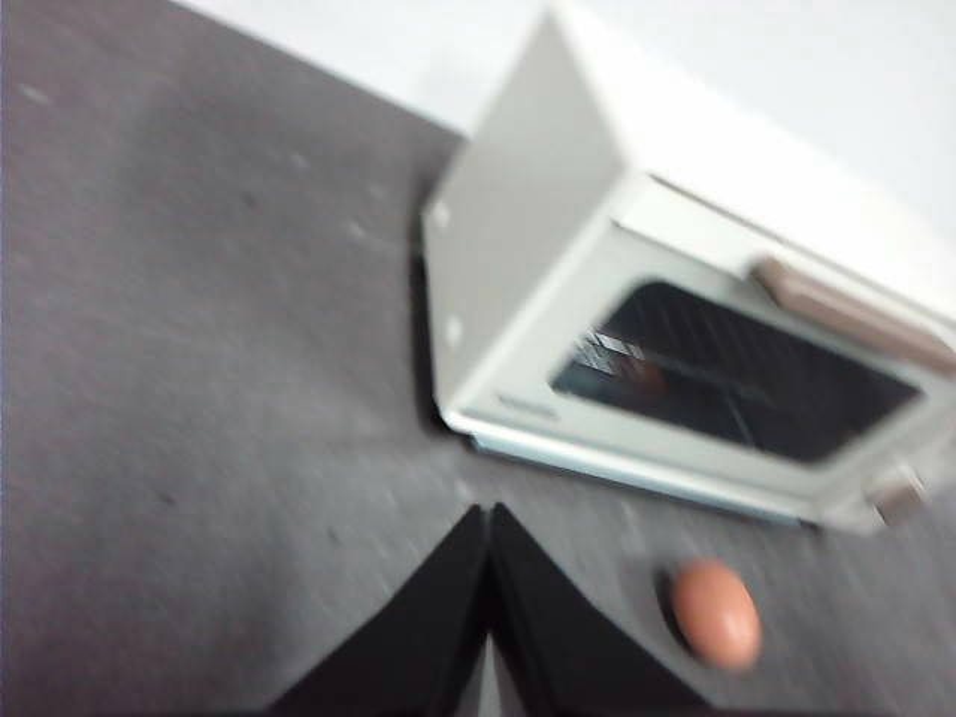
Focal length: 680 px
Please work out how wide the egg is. 1.8 inches
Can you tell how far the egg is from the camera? 14.8 inches
